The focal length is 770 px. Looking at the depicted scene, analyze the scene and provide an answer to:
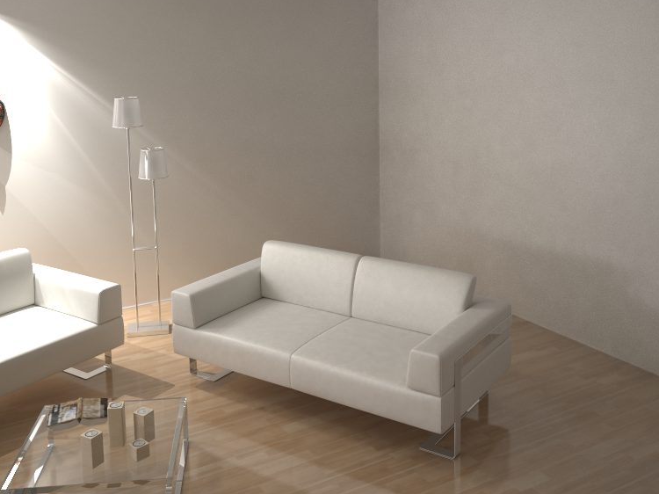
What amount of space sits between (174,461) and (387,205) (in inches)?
154

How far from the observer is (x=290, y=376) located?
4.24 meters

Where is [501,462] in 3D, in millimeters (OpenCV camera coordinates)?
(828, 1025, 3913)

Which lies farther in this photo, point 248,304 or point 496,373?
point 248,304

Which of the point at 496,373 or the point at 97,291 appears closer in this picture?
the point at 496,373

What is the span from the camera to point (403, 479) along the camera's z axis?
3790mm

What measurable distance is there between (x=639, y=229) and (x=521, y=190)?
0.98 metres

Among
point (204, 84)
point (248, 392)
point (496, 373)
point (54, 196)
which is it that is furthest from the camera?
point (204, 84)

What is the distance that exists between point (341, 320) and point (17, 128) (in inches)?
105

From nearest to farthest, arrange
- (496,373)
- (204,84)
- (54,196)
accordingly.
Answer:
(496,373) → (54,196) → (204,84)

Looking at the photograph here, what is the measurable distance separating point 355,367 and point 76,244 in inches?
106

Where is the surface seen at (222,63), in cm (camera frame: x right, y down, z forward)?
(-85, -145, 599)

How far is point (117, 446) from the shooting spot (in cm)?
360

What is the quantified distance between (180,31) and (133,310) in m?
2.17

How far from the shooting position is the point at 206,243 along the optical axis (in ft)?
20.6

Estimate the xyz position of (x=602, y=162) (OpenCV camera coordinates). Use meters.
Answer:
(1.72, -0.53, 4.85)

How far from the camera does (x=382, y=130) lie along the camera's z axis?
270 inches

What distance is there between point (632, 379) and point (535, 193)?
1.36 metres

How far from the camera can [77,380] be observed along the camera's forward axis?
485 cm

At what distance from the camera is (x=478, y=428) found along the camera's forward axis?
423 centimetres

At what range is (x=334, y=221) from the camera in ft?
22.5

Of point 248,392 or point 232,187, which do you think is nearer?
point 248,392

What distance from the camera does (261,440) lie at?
4.14 meters
